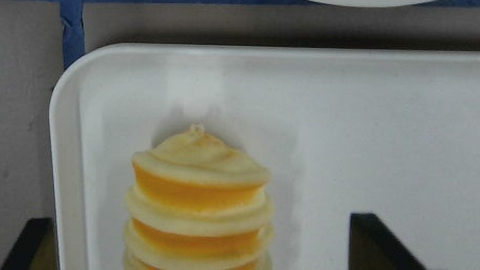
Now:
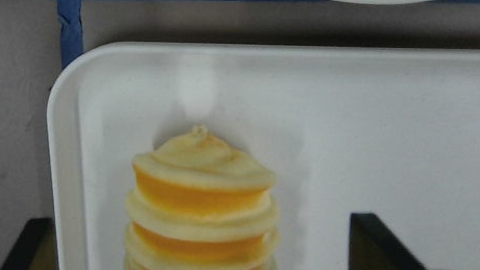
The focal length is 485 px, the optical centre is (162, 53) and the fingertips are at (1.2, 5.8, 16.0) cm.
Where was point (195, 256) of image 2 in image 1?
[192, 251]
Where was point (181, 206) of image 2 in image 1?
[178, 202]
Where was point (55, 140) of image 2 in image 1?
[57, 139]
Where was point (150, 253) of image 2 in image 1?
[149, 248]
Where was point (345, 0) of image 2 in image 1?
[336, 3]
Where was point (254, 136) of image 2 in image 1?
[249, 134]
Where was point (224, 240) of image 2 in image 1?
[221, 234]
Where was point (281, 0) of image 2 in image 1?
[274, 3]
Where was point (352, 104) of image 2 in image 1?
[344, 104]
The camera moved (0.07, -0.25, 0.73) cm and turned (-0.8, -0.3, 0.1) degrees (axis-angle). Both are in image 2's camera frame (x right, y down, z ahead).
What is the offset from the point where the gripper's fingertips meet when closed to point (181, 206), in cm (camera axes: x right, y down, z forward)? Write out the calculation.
Same point in image 1: (178, 202)
Lens distortion: small, but the point shifts too little to triangulate reliably
Depth by eye ≈ 18.6 cm
Right of the camera = (x − centre x) × depth ÷ focal length = (181 − 162) × 18.6 ÷ 485 = 0.7 cm
Down from the camera = (y − centre y) × depth ÷ focal length = (206 − 53) × 18.6 ÷ 485 = 5.9 cm
Offset = (right, down, depth) − fingertips = (0.7, 5.9, 18.6) − (1.2, 5.8, 16.0) = (-0.5, 0.1, 2.6) cm
Is that point where the fingertips would close? no
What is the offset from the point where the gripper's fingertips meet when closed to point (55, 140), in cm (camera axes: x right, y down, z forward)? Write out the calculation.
Same point in image 1: (57, 139)
Lens distortion: small
Without the rotation = (57, 139) rotated by (0.8, 0.3, -0.1) degrees = (60, 132)
Parallax in y = 132 − 140 = -8 px, too small to triangulate
Depth by eye ≈ 21.0 cm
Right of the camera = (x − centre x) × depth ÷ focal length = (55 − 162) × 21.0 ÷ 485 = -4.6 cm
Down from the camera = (y − centre y) × depth ÷ focal length = (140 − 53) × 21.0 ÷ 485 = 3.8 cm
Offset = (right, down, depth) − fingertips = (-4.6, 3.8, 21.0) − (1.2, 5.8, 16.0) = (-5.8, -2.0, 5.0) cm
Is that point where the fingertips would close? no
